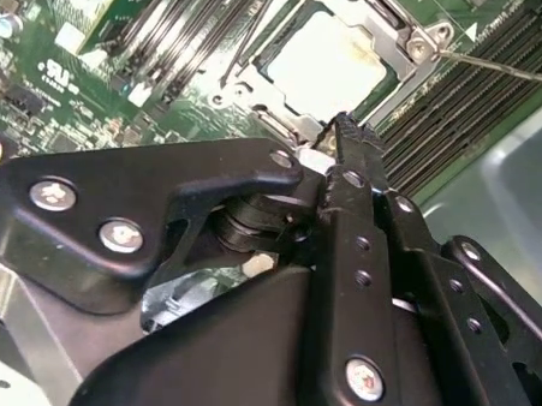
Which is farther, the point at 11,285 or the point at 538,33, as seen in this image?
the point at 538,33

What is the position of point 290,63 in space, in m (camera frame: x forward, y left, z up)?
(0.210, -0.009, 0.063)

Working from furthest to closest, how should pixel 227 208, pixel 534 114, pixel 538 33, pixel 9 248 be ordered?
1. pixel 534 114
2. pixel 538 33
3. pixel 227 208
4. pixel 9 248

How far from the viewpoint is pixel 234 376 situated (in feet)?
0.210

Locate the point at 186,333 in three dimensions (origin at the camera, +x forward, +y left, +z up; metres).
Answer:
(0.067, 0.011, -0.018)

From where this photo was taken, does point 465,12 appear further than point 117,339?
Yes

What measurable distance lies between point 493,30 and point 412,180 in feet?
0.273

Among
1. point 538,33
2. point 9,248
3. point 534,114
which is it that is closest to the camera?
point 9,248

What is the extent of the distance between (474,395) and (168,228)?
6.1cm

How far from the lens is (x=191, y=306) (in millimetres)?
337

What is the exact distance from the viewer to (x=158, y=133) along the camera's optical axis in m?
0.245

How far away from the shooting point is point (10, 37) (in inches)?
8.76

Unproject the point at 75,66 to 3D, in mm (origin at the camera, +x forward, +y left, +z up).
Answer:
(228, 92, 64)

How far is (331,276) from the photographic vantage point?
0.260ft

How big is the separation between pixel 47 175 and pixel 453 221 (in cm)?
19.8

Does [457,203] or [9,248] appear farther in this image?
[457,203]

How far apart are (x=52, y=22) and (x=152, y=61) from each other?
4.7cm

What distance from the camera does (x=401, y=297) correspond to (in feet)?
0.322

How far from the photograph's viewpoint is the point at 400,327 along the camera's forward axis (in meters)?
0.086

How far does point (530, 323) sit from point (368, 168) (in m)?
0.059

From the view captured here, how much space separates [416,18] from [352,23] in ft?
0.096

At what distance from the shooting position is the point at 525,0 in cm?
19.0

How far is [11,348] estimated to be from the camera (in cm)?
8.1
